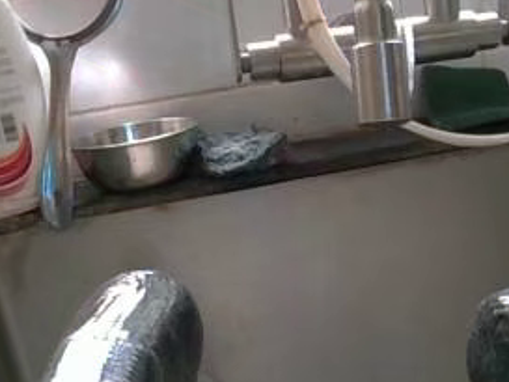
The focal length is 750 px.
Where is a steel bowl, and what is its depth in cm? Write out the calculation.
Pixel: (144, 153)
Opposite edges: (82, 166), (195, 143)
Apparent span = √((195 − 82)² + (166 − 143)²) = 115 px
True span ≈ 7.5 cm
Depth = focal length × true span ÷ apparent span = 750 × 7.5 ÷ 115 = 48.9 cm
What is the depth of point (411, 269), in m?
0.550
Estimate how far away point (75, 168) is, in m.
0.498
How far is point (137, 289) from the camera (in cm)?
9.1
